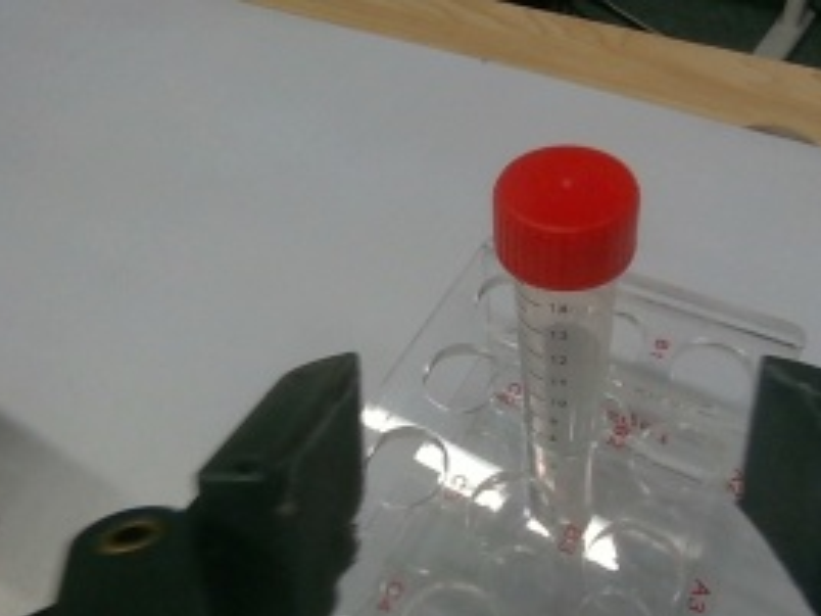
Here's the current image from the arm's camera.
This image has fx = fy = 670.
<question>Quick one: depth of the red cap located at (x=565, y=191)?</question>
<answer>Roughly 9.2 centimeters.</answer>
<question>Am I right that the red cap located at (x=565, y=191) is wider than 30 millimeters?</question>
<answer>no</answer>
